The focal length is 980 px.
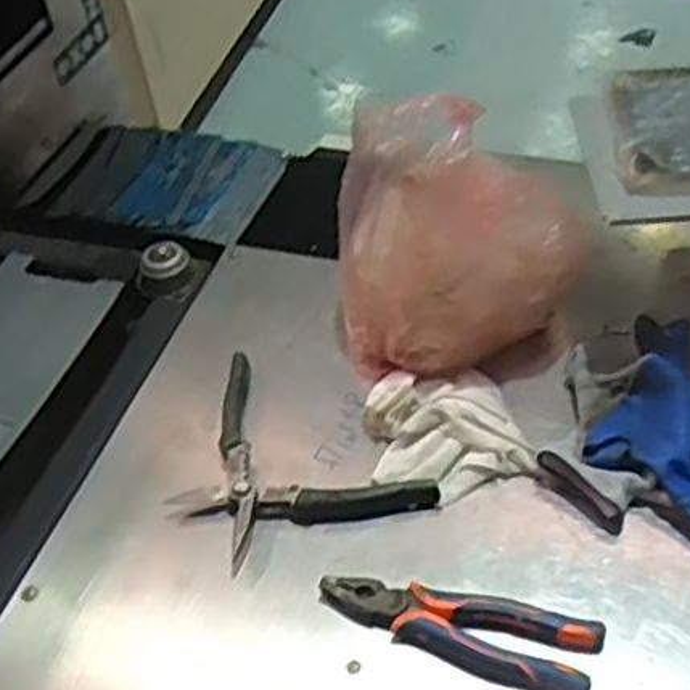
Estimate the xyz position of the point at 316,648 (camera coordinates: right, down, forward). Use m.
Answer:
(-0.019, 0.210, 0.682)

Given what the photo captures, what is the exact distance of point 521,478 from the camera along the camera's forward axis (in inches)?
29.18

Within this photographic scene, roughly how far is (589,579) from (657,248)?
0.37 meters

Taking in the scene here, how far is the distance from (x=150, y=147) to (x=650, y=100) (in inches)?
21.55

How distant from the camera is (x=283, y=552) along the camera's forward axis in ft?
2.36

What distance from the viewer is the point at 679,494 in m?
0.70

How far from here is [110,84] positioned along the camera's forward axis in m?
1.10

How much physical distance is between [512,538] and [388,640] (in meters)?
0.12

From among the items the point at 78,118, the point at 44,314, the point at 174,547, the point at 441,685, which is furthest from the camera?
the point at 78,118

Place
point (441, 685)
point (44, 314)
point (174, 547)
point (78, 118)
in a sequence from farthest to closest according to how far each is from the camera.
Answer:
point (78, 118) → point (44, 314) → point (174, 547) → point (441, 685)

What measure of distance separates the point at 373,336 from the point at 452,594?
23.3 cm

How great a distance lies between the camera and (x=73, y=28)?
41.79 inches

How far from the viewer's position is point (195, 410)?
0.81 m

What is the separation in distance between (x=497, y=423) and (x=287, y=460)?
0.17 metres

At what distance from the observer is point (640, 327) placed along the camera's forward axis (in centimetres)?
77.9

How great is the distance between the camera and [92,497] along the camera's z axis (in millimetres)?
751

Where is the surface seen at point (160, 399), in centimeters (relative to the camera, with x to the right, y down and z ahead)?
(-15.1, 4.5, 82.3)

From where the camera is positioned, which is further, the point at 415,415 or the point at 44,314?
the point at 44,314

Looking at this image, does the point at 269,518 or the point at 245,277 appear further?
the point at 245,277

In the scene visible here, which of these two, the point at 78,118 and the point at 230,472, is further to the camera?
the point at 78,118

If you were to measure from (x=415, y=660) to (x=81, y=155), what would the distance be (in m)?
0.70

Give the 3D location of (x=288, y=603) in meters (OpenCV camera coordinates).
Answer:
(-0.039, 0.184, 0.700)

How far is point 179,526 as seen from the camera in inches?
29.06
